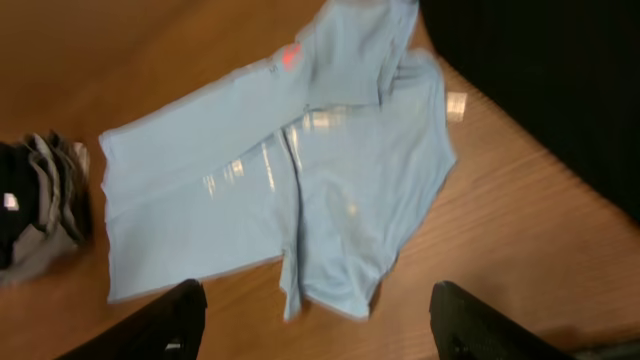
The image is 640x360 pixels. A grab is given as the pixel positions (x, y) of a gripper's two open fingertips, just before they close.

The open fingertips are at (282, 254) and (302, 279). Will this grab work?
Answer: No

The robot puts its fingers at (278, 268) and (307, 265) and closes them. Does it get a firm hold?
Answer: Yes

